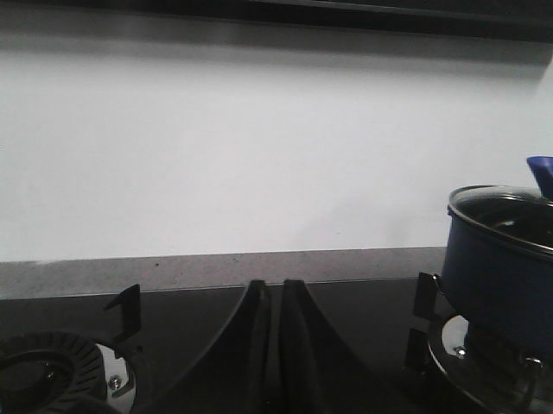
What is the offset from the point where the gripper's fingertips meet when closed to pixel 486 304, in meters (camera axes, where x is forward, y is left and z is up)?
(0.223, -0.165, -0.057)

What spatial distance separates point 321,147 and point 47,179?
1.126 feet

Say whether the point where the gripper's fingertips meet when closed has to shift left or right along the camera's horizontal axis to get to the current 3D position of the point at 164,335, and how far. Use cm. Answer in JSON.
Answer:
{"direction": "left", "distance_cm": 10.8}

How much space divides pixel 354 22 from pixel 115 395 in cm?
42.8

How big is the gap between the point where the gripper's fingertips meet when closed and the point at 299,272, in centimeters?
44.3

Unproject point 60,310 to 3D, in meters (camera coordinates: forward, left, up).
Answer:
(0.443, 0.223, -0.125)

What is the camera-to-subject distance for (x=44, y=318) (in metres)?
0.430

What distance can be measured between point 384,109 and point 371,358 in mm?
328

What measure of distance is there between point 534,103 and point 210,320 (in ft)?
1.795

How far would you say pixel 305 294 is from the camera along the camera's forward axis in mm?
103

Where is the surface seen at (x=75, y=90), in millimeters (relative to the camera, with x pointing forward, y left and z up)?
(485, 228, 113)

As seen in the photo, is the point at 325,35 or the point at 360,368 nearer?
the point at 360,368

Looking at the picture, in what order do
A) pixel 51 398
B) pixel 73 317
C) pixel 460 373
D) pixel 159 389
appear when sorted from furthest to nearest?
1. pixel 73 317
2. pixel 460 373
3. pixel 159 389
4. pixel 51 398

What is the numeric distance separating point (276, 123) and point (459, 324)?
1.030 ft

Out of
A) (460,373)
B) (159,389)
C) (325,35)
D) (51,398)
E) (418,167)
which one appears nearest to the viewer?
(51,398)

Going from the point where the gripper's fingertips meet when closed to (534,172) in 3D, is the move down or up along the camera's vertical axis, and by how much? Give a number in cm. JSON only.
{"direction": "up", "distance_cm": 4.8}

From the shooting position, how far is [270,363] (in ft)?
0.351

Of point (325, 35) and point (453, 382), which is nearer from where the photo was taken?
point (453, 382)

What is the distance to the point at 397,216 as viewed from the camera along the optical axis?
635 millimetres

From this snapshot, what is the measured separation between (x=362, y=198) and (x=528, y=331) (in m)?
0.319

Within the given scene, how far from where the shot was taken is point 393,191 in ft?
2.039

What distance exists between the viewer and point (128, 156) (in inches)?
20.54

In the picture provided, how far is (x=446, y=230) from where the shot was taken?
658 millimetres

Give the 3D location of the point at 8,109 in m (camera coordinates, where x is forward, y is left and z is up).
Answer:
(0.476, 0.297, 0.090)

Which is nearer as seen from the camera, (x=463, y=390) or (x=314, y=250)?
(x=463, y=390)

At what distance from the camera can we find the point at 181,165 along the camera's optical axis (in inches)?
21.29

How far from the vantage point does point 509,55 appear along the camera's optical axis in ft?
1.958
